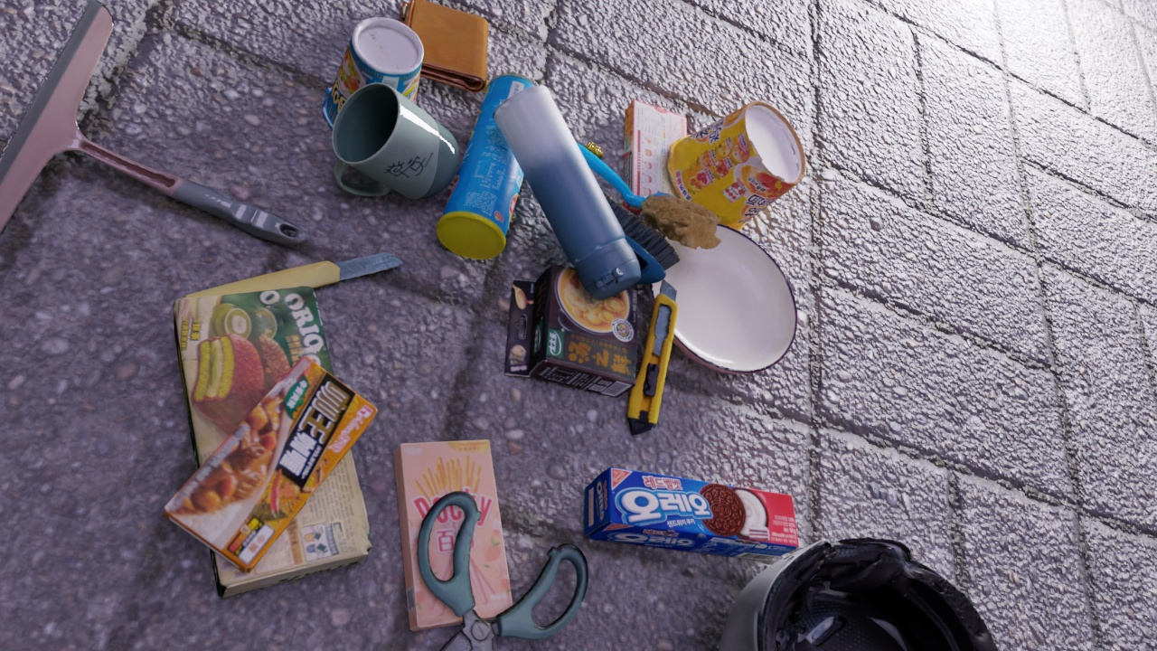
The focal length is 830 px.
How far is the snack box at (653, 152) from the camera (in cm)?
101.3
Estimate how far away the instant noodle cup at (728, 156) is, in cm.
98.5
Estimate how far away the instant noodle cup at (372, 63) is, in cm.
85.0
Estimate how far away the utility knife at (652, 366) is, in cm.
86.3
